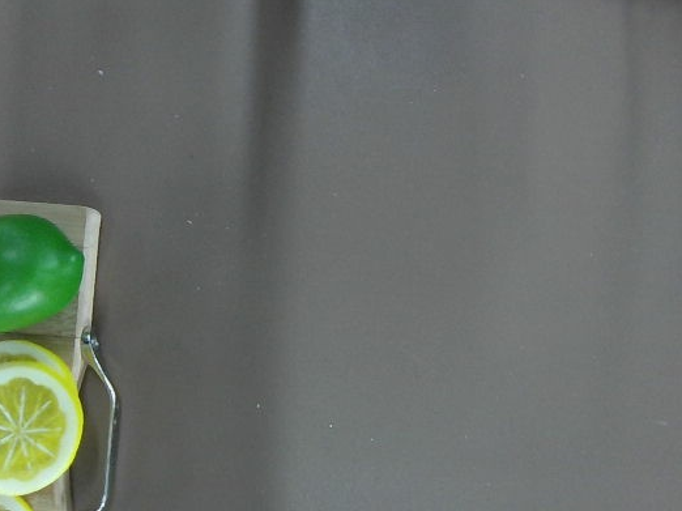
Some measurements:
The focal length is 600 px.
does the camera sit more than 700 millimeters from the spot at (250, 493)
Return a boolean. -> false
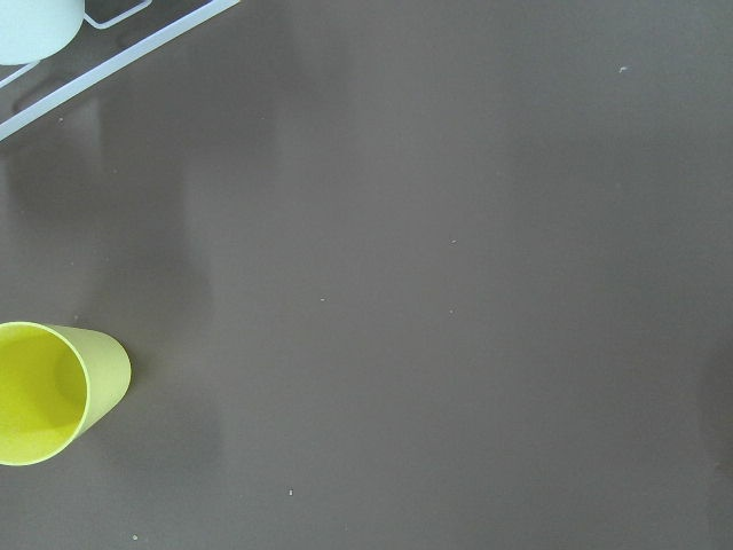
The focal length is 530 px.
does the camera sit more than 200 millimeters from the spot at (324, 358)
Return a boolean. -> true
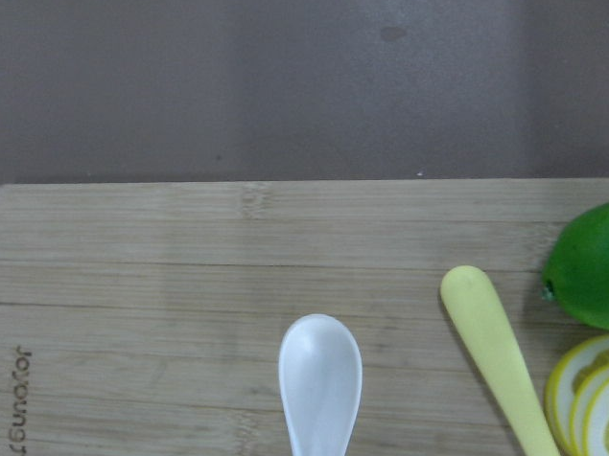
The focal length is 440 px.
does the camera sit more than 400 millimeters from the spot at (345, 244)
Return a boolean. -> false
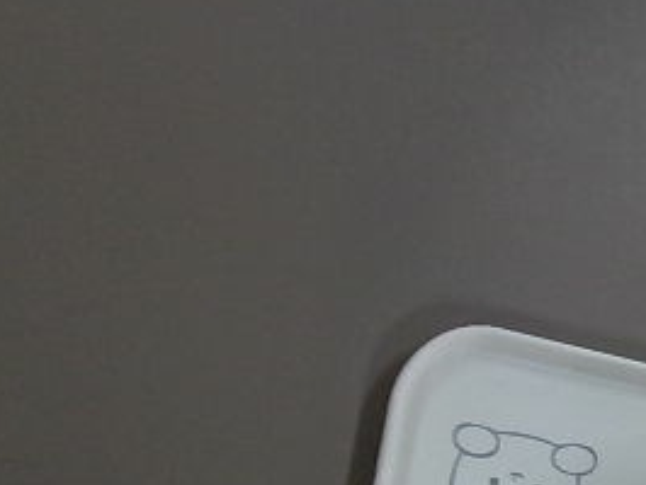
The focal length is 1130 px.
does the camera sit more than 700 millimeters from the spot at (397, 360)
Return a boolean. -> false
